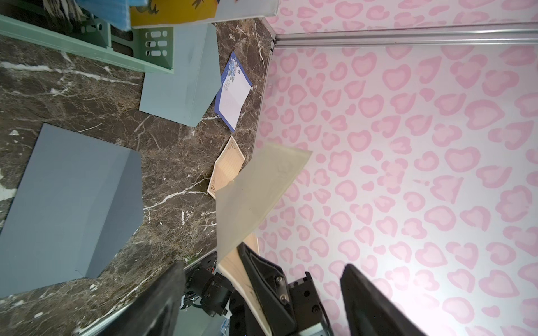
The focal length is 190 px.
Prompt: Does the end effector need a leftward or rightward shift to align with the grey envelope at <75, 215>? Use a full sentence.
Response: Compared with the jaws, the grey envelope at <75, 215> is off to the left.

Prompt: how far do the fingers have to go forward to get to the grey envelope at <75, 215>
Give it in inches. Use a full sentence.
Response: For the fingertips to be even with the grey envelope at <75, 215>, the arm must advance 6.6in.

